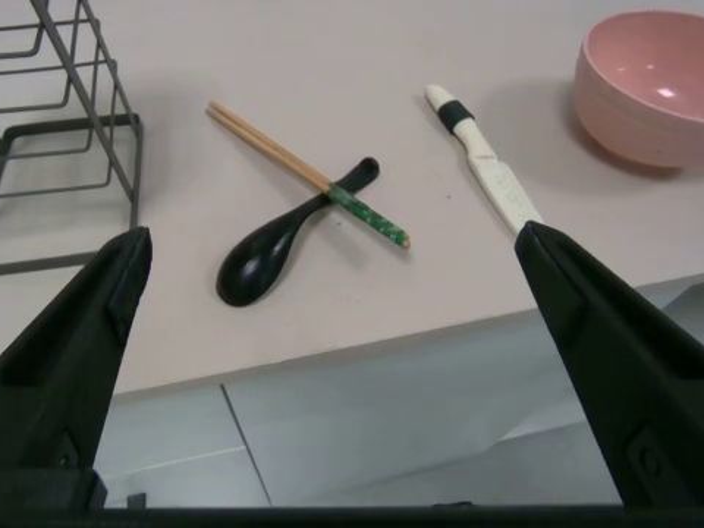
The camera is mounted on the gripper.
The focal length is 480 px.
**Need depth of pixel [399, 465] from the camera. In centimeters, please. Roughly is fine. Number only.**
76

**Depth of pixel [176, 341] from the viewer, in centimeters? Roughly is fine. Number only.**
29

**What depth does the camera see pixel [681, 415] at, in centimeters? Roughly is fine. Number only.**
8

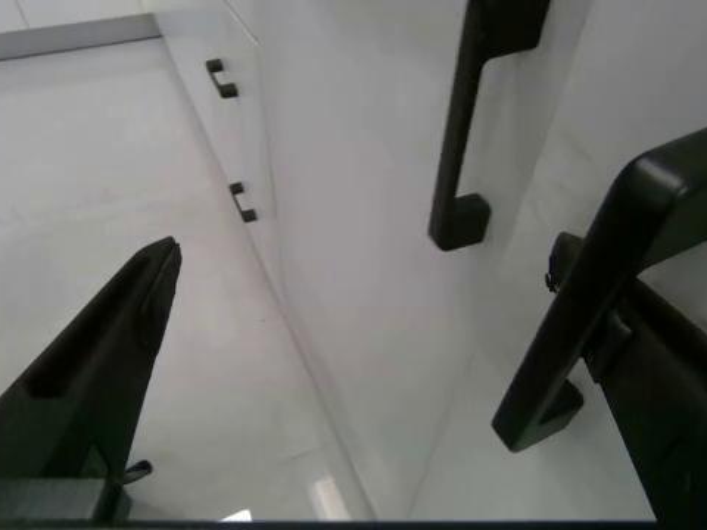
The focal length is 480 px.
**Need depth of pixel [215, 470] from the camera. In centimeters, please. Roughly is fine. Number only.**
68

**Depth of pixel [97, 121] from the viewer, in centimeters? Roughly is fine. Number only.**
138

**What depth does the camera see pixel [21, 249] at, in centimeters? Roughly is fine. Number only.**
100

